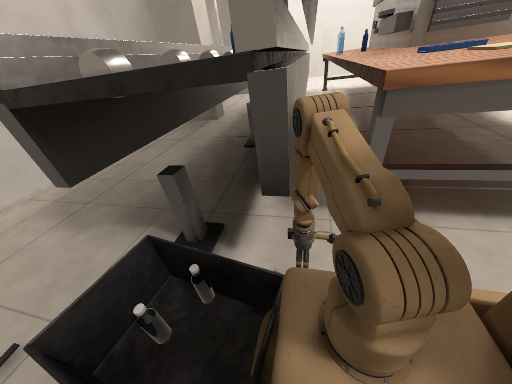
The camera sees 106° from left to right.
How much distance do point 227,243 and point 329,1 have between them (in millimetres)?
8976

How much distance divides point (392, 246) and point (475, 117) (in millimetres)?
3341

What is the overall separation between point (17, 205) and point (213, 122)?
268.7 centimetres

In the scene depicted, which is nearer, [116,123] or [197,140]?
[116,123]

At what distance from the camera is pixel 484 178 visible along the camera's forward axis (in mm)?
978

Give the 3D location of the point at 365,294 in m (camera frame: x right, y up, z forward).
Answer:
(0.096, -0.090, 0.170)

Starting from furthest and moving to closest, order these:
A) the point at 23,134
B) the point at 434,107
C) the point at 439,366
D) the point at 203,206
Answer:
the point at 203,206, the point at 23,134, the point at 434,107, the point at 439,366

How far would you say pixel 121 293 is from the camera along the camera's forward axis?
2.471 ft

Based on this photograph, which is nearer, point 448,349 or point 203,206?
point 448,349

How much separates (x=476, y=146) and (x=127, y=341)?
2.809 m

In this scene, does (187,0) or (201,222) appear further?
(187,0)

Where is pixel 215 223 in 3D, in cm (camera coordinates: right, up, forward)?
(-26.0, -20.2, 124.4)

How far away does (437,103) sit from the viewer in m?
0.683

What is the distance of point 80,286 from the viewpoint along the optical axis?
1.012 metres

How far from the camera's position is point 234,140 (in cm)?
261.4

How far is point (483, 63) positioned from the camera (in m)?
0.587

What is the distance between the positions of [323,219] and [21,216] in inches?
97.36

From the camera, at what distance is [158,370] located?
67.8 centimetres

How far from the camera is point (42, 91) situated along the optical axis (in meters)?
0.652

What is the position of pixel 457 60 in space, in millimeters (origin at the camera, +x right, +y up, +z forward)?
(667, 435, 641)

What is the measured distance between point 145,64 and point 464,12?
2581mm

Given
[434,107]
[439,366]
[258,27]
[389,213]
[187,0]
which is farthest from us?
[187,0]

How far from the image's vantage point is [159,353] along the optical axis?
28.28 inches
